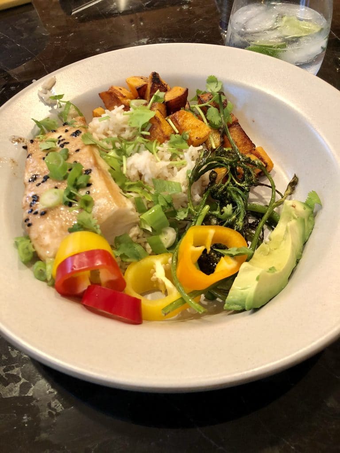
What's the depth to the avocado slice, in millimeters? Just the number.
320
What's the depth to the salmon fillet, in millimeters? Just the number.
330
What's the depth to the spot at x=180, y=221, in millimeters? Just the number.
376
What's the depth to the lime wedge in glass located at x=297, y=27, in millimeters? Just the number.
450
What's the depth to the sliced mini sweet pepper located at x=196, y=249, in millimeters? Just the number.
323
